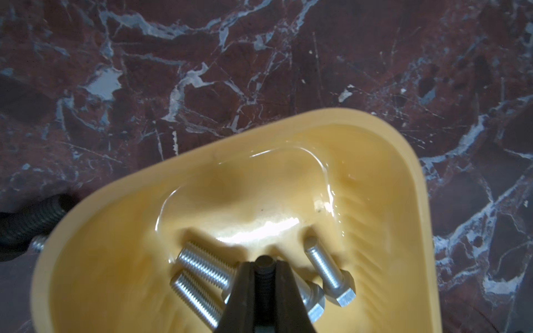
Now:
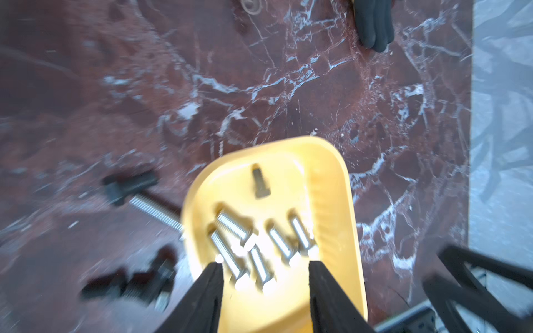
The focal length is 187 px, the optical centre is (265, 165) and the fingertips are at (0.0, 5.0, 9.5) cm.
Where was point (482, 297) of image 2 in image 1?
out of view
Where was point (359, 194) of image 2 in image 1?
[430, 192]
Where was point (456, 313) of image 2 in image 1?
out of view
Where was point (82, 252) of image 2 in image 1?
out of view
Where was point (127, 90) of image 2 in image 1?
out of view
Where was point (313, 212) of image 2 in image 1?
[346, 232]
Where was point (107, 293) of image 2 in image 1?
out of view
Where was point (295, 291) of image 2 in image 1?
out of view
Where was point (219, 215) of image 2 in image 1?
[181, 253]
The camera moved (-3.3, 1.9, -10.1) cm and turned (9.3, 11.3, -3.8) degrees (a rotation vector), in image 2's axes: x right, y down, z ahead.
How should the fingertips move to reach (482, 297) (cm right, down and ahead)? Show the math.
Same point in image 1: out of view, so can't triangulate
Depth by eye: about 11.3 cm
Right of the camera: about 13.2 cm
Down from the camera: about 7.5 cm
Offset = (right, down, depth) - fingertips = (13.2, 7.5, 11.3) - (0.0, 5.0, 9.5) = (13.2, 2.5, 1.8) cm
If I closed now, would that point be between the fingertips? no
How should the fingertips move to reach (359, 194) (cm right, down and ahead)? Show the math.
Same point in image 1: (430, 192)
Lens distortion: small
Corrected for the turn = (430, 192) rotated by (-9.3, -11.3, 3.8) degrees = (375, 227)
Disparity in y = 227 - 194 = 33 px
Pixels from centre = 227 - 165 = 62 px
Depth = (focal length * move down - pixels from centre * move ahead) / disparity = (187 * 1.9 - 62 * (-10.1)) / 33 = (355.3 - (-626.2)) / 33 = 981.5 / 33 = 29.7 cm
Right of the camera: about 14.9 cm
Down from the camera: about 4.3 cm
Offset = (right, down, depth) - fingertips = (14.9, 4.3, 29.7) - (0.0, 5.0, 9.5) = (14.9, -0.7, 20.2) cm
If I closed now, would that point be between the fingertips? no
